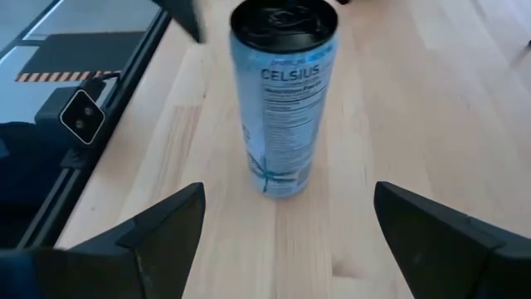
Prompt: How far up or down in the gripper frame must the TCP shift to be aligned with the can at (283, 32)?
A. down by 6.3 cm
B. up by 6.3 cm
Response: B.

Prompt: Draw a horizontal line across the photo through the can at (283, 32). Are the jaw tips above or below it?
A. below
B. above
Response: A.

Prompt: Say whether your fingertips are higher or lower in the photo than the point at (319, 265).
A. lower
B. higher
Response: B.

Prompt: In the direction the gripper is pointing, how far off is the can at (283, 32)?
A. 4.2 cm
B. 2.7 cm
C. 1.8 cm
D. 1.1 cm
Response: A.

